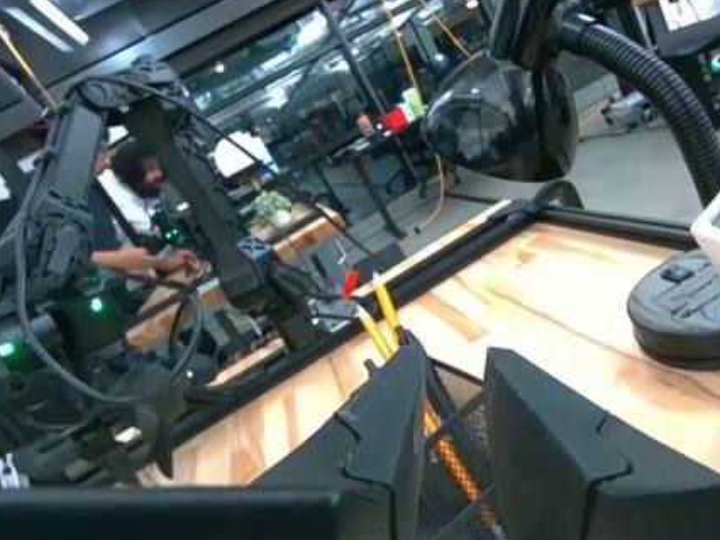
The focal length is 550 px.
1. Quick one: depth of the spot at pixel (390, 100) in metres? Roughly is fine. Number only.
4.60
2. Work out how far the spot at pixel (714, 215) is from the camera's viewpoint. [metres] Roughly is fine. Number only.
0.25
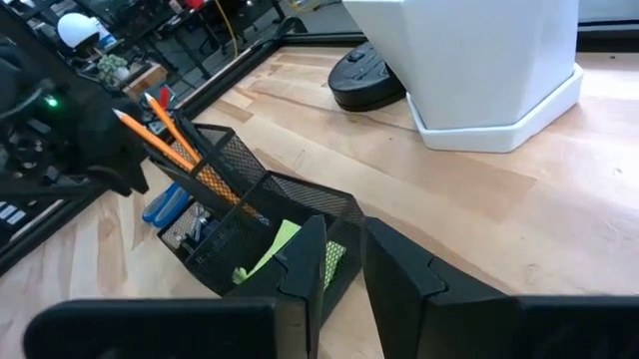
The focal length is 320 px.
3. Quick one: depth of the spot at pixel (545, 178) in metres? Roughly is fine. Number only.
0.21
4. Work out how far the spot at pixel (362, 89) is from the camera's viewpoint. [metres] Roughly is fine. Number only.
0.36
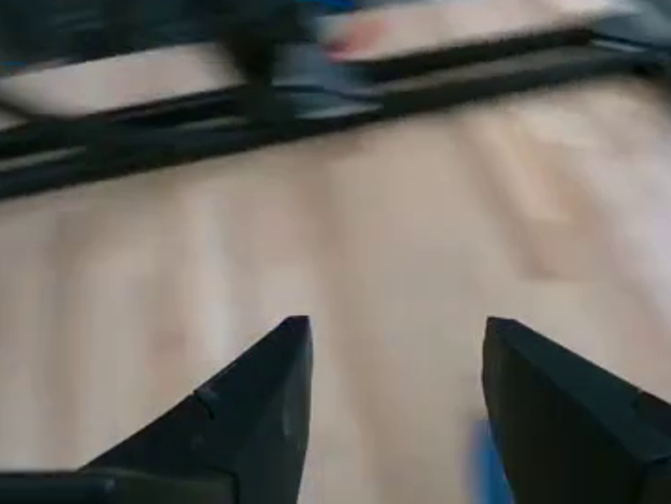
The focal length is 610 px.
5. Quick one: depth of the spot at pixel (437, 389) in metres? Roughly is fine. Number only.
0.40
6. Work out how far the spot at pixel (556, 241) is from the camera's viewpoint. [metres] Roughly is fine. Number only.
0.46
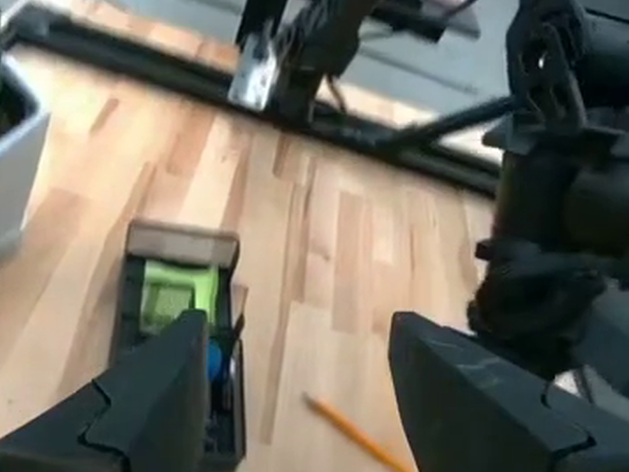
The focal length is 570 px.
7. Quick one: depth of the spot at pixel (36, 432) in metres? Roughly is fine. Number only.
0.06
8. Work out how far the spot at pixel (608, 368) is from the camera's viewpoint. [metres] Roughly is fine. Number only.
0.34
